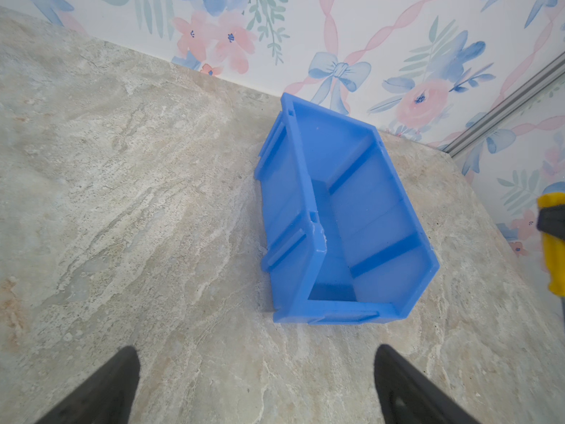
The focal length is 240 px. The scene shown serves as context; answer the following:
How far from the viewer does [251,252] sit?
0.304 metres

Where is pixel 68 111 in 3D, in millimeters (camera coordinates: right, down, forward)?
(-271, -119, 283)

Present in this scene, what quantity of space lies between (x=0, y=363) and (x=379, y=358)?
0.846 feet

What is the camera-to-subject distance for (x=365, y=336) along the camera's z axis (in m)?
0.321

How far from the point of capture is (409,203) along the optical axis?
0.308m

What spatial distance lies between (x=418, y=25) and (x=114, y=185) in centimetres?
60.7

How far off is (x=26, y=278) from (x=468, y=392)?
0.536m

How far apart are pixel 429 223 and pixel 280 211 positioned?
39.9cm

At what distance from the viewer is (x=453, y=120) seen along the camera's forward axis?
755mm

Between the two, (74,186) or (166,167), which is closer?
(74,186)

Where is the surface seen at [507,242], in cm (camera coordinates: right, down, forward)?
(59.8, 7.7, 72.0)

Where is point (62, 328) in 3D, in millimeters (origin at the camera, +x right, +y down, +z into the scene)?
(-184, 91, 181)

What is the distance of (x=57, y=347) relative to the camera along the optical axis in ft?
0.572

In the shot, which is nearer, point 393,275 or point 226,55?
point 393,275

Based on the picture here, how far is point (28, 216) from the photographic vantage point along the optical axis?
0.208m

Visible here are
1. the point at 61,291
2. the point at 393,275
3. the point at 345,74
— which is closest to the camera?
the point at 61,291

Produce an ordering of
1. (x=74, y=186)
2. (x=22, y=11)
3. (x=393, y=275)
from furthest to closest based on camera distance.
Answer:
(x=22, y=11) > (x=393, y=275) > (x=74, y=186)

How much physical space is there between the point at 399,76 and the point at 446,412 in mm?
666

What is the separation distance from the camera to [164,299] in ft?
0.752

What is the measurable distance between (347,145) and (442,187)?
15.96 inches

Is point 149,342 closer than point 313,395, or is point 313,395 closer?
point 149,342

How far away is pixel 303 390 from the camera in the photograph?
0.251 meters

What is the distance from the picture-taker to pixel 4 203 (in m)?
0.204
